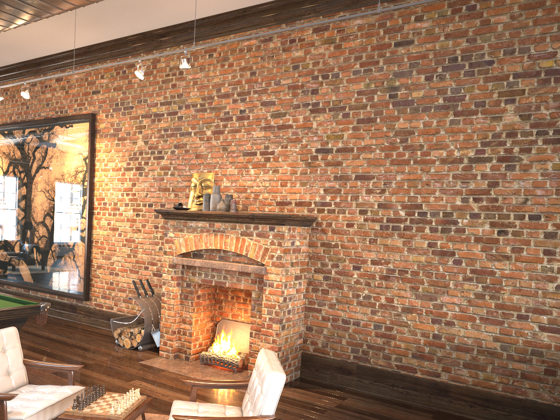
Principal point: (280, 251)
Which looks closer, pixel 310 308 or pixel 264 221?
pixel 264 221

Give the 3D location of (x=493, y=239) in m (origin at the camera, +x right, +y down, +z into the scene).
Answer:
(2.03, -0.12, 4.61)

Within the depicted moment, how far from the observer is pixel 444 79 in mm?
4832

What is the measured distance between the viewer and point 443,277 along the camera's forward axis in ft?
16.0

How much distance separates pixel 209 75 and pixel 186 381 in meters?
4.39

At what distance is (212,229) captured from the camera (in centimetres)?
576

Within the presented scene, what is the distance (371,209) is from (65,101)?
19.0ft

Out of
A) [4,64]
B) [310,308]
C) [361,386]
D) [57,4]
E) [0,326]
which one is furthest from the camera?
[4,64]

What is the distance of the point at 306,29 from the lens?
5663 mm

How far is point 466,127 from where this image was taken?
473cm

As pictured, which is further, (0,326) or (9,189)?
(9,189)

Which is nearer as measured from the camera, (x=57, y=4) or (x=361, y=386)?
(x=57, y=4)

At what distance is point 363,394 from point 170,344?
249cm

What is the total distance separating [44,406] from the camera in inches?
131

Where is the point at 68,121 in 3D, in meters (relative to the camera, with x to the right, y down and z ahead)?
(-3.49, -2.15, 8.02)

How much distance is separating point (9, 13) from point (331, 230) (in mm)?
3900

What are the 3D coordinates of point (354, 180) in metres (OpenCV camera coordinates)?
(0.82, -0.78, 5.37)

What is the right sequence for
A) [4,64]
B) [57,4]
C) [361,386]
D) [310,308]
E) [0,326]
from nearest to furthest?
1. [57,4]
2. [0,326]
3. [361,386]
4. [310,308]
5. [4,64]

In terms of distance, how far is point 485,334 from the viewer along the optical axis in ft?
15.3

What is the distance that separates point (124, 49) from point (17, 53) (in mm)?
2189

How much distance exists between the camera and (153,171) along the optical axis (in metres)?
7.04

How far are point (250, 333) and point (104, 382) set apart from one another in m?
1.66

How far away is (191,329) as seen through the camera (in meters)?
6.09
